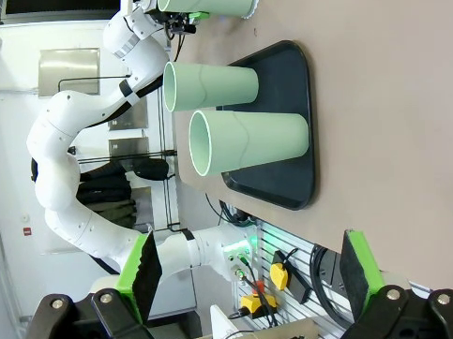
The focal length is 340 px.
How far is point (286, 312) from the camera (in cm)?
85.2
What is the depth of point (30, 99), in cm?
353.9
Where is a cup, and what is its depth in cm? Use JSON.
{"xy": [227, 140], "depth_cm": 41.5}
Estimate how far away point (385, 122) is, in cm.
35.9
